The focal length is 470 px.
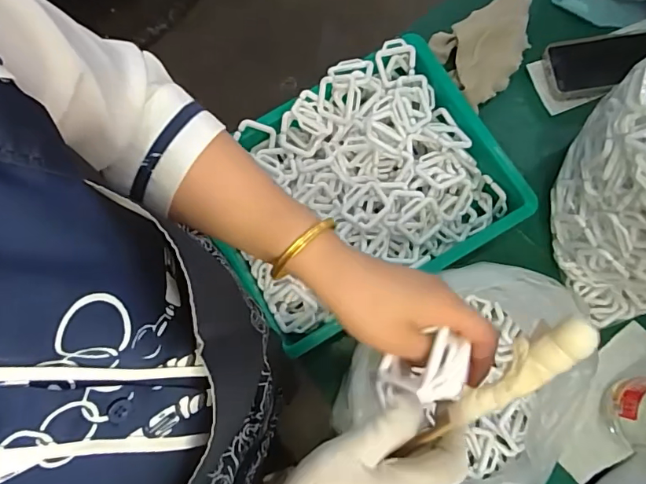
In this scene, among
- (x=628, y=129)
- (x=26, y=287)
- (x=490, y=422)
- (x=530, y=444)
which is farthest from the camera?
(x=490, y=422)

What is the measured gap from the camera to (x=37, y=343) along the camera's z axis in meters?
0.186

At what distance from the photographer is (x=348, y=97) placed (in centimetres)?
54.6

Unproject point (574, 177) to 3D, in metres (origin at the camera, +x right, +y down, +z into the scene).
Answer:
(0.285, -0.073, 0.535)

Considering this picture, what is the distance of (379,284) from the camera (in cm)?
31.9

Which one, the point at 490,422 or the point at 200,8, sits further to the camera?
the point at 200,8

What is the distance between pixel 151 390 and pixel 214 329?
0.043 meters

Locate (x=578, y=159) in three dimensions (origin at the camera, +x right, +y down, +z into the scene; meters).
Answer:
(0.283, -0.091, 0.523)

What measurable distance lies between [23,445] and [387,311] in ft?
0.694

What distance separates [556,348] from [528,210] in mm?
288

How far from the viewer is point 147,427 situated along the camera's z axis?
0.739 ft

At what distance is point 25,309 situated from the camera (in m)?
0.179

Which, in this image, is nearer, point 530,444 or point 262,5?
point 530,444

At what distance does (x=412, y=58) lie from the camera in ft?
1.917

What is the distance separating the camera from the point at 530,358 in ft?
0.916

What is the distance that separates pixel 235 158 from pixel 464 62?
408 millimetres

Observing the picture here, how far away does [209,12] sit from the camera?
5.093 ft

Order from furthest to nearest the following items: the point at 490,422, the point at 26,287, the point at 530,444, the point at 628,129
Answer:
the point at 490,422
the point at 530,444
the point at 628,129
the point at 26,287

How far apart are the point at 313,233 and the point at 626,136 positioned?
309 mm

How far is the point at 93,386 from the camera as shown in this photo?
208mm

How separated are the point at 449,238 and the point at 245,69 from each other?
1218 millimetres

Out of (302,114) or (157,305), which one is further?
(302,114)

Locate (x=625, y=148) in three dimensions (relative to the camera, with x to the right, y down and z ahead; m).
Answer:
(0.275, -0.085, 0.427)
